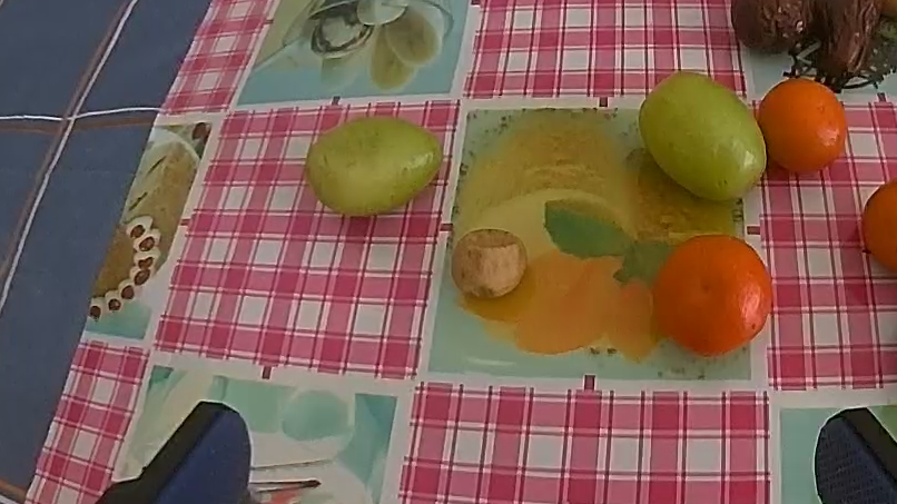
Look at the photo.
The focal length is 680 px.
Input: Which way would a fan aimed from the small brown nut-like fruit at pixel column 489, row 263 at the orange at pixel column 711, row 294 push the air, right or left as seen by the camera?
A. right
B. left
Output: A. right
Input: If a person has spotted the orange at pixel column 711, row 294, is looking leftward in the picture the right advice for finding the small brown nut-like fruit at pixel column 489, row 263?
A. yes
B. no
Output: A. yes
